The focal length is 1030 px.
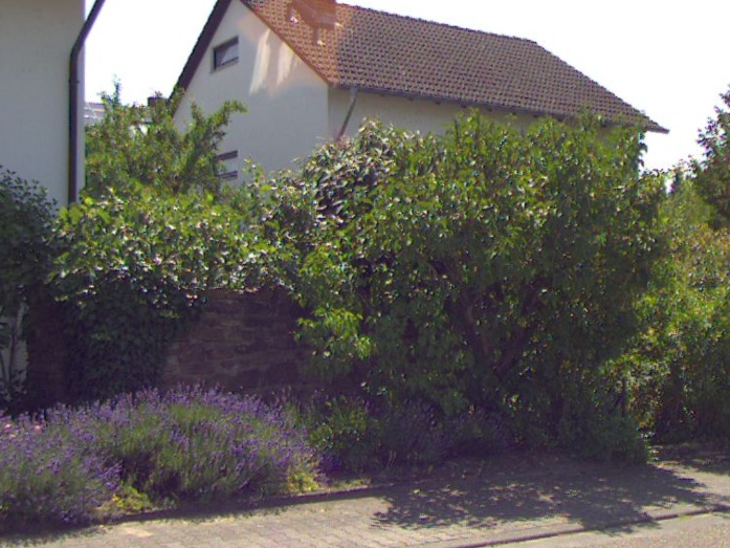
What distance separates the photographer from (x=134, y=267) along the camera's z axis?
9.35m

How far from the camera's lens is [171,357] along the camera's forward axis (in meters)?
9.60

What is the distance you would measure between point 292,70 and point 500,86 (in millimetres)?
4823

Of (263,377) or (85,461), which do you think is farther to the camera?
(263,377)

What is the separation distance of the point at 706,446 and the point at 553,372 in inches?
82.5

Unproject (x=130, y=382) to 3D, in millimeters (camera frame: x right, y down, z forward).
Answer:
(-2138, 952, 9286)

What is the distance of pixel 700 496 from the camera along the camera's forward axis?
830 cm

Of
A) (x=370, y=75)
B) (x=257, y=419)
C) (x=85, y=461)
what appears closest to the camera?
(x=85, y=461)

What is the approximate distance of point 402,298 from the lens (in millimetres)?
10010

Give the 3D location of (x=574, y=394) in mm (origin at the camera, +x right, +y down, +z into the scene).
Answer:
(2058, 1145, 10263)

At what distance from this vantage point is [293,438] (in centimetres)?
889

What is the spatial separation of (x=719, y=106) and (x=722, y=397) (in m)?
12.4

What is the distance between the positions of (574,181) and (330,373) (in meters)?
3.20

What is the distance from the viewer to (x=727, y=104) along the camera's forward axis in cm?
1896

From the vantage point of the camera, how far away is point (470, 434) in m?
9.55

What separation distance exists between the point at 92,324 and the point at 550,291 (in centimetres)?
411

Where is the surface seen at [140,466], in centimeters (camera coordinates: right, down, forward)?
(-174, 144, 790)

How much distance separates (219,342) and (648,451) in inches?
169

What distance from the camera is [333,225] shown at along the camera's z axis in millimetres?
11421

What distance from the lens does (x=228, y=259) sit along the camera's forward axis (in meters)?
9.89

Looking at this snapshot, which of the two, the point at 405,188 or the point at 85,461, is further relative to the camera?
the point at 405,188

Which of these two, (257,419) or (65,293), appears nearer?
(257,419)

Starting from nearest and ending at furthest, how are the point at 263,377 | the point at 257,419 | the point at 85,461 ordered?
the point at 85,461
the point at 257,419
the point at 263,377
